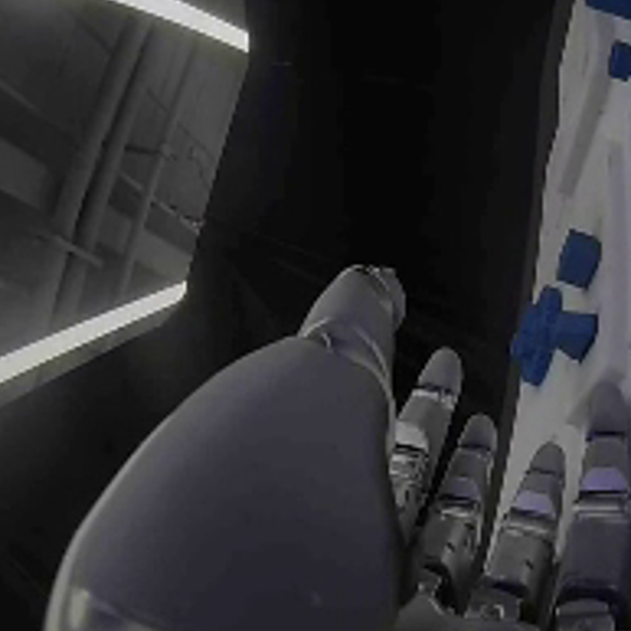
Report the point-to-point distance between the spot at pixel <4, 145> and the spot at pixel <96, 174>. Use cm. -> 53
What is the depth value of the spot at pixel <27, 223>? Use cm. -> 221
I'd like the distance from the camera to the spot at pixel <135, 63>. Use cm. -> 219
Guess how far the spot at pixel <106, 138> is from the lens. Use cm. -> 222
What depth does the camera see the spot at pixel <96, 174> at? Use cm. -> 223
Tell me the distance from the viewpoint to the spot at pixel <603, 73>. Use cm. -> 19
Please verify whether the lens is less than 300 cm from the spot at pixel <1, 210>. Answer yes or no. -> yes
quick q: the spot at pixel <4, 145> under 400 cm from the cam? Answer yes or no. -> yes
